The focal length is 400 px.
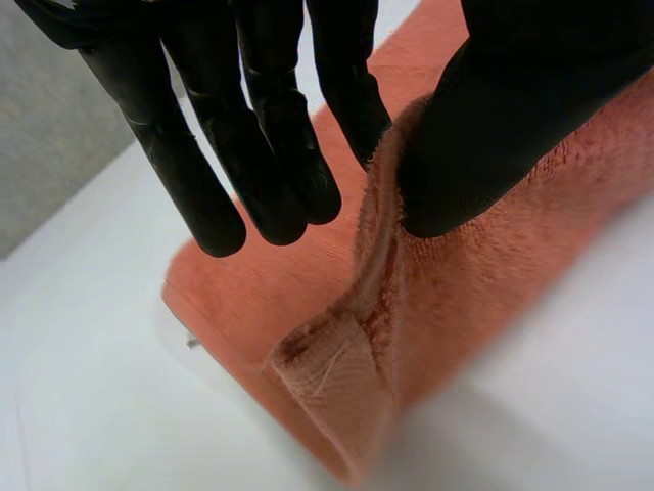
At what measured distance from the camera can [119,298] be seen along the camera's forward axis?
0.406 metres

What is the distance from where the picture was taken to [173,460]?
10.89 inches

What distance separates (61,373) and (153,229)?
17.4cm

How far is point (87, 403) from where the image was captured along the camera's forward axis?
1.080 ft

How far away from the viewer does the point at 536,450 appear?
20.6cm

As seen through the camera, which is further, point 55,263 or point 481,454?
point 55,263

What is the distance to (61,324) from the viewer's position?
16.57 inches

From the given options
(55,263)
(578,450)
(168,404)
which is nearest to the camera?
(578,450)

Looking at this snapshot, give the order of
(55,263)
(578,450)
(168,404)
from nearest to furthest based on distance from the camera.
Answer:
(578,450) < (168,404) < (55,263)

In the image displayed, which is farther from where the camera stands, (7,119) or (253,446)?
(7,119)

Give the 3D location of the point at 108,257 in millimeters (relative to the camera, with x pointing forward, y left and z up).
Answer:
(468, 257, -10)

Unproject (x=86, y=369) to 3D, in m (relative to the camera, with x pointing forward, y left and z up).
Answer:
(0.356, 0.216, -0.108)

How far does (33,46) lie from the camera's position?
55.9 centimetres

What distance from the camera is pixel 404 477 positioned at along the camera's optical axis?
0.717 ft

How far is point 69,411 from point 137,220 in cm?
23.8

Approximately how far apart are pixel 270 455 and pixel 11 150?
0.604 meters

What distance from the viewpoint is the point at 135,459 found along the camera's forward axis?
285 mm

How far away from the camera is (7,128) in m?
0.572

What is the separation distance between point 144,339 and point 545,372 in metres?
0.310

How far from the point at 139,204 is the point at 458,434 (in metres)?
0.466

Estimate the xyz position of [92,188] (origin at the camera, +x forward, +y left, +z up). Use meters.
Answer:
(0.632, 0.374, 0.096)

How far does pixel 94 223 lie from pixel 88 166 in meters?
0.163

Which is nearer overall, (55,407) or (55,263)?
(55,407)
